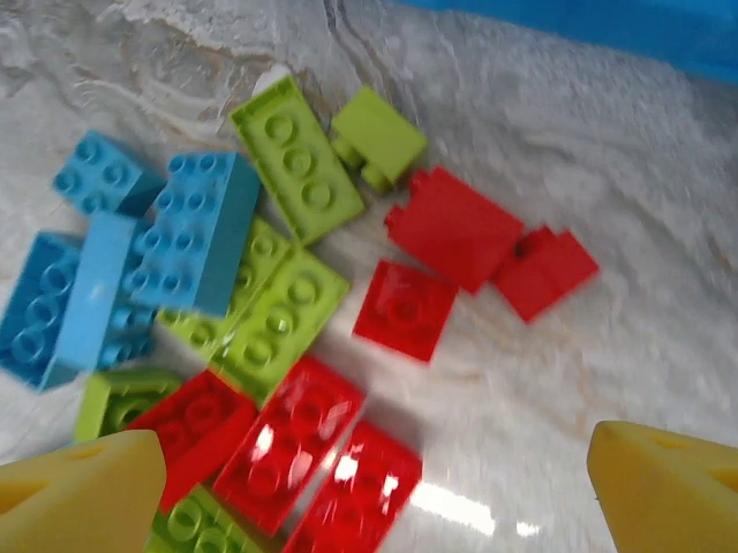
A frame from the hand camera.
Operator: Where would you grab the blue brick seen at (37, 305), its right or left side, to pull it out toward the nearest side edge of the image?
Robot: left
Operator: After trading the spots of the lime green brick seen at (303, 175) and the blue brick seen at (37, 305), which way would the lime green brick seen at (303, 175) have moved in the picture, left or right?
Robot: left
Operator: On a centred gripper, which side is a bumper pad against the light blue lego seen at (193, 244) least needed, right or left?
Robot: right
